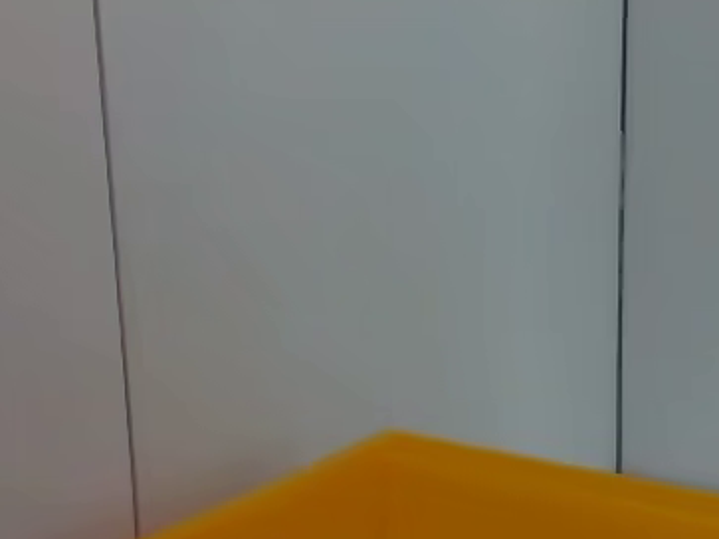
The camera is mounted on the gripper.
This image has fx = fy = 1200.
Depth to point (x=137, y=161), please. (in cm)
The camera is 40.7 centimeters from point (x=137, y=161).
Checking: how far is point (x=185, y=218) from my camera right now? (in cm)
It's about 42.8 centimeters away.
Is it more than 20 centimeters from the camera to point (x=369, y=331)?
yes
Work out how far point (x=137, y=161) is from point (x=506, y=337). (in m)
My estimate is 0.284 meters.
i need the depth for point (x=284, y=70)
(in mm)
Around 467 millimeters.
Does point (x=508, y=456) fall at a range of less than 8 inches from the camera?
no
